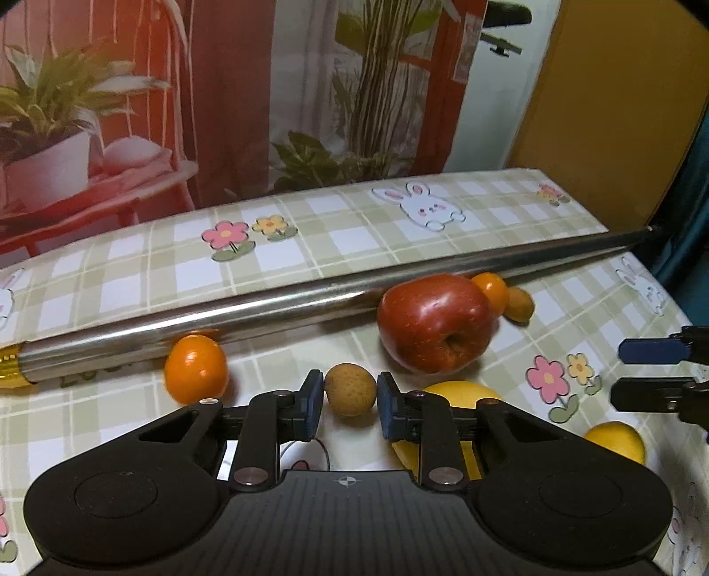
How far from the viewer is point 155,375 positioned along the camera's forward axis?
0.553 feet

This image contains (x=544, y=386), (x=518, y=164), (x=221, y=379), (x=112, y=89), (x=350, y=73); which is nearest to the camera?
(x=221, y=379)

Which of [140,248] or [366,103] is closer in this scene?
[140,248]

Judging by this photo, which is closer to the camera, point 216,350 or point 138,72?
point 216,350

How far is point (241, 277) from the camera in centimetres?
22.7

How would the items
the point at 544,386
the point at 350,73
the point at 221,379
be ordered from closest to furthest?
1. the point at 221,379
2. the point at 544,386
3. the point at 350,73

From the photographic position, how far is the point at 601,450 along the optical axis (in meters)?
0.055

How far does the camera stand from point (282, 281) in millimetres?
228

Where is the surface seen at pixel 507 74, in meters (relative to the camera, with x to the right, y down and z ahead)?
(0.497, -0.695, 0.761)

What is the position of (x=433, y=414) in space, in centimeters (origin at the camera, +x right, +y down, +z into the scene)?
(2.5, 3.3, 8.9)

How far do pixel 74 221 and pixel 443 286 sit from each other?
0.476m

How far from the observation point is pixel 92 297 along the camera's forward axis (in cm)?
19.8

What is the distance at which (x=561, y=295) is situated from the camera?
0.255m

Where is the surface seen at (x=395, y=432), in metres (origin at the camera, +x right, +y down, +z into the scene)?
(0.015, 0.043, 0.100)

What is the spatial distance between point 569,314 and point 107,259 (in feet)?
1.308

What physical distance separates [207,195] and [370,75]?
12.07 inches

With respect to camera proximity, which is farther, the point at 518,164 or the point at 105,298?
the point at 518,164

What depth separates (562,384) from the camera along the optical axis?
0.195 metres

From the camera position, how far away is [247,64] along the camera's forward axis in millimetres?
329

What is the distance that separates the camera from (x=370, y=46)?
0.377 meters

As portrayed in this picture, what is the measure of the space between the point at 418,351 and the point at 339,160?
0.437 m

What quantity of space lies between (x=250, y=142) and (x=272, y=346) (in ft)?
1.157

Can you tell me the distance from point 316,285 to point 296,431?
0.358 ft
